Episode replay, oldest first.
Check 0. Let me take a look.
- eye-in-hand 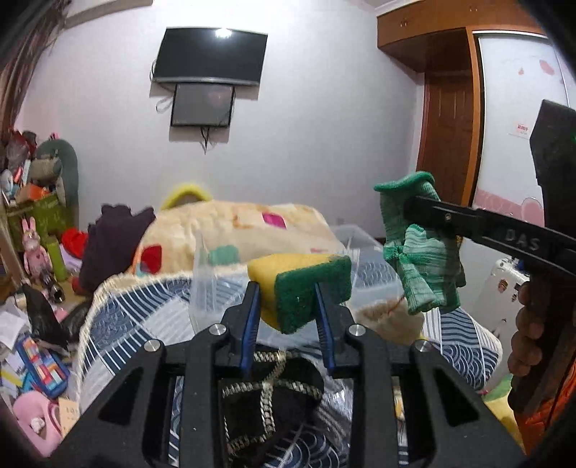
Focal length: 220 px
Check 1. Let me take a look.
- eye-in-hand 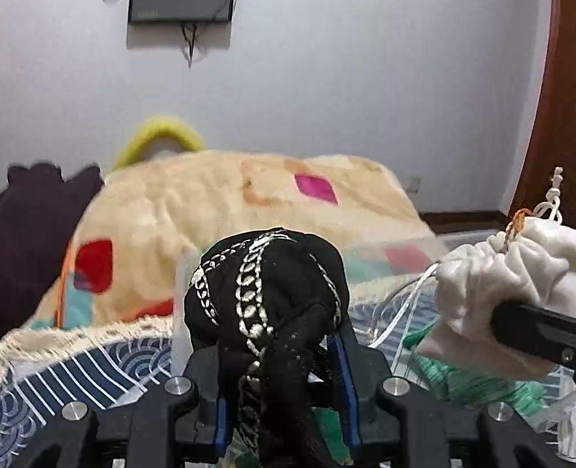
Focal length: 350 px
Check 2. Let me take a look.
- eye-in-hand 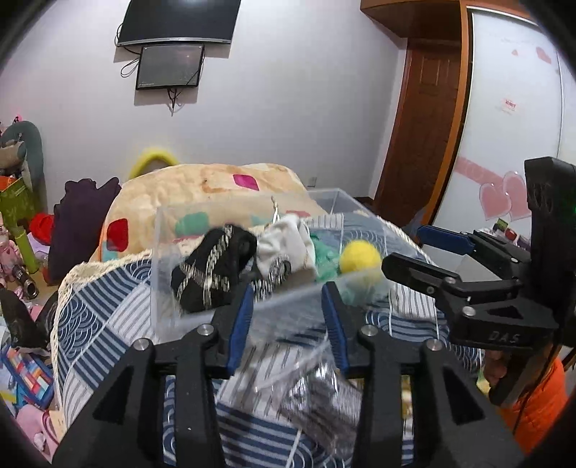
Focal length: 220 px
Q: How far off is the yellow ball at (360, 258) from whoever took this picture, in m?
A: Its depth is about 0.21 meters.
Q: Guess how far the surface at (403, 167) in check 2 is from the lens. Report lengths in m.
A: The depth is 1.96 meters.
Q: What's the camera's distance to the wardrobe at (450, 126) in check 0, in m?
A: Estimated at 1.54 meters.
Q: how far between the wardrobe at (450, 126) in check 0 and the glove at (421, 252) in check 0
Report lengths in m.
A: Close to 2.31 meters.
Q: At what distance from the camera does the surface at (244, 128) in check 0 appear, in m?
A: Maybe 1.38 meters.
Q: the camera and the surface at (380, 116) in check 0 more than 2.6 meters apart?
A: no
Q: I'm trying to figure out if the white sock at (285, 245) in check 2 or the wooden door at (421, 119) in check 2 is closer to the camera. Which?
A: The white sock, by the look of it.
